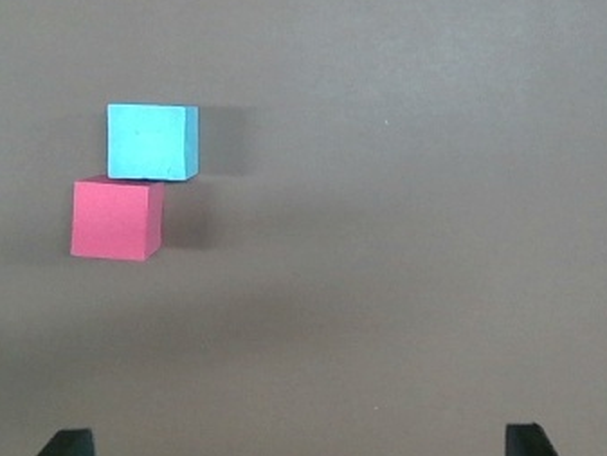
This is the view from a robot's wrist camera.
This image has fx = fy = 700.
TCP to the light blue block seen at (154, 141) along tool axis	39.2 cm
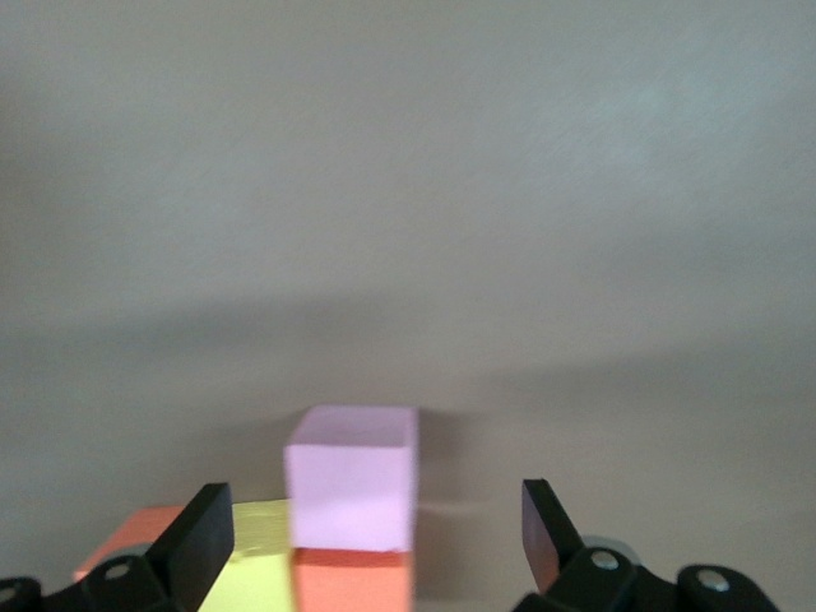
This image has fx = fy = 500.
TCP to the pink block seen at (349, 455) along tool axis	8.4 cm
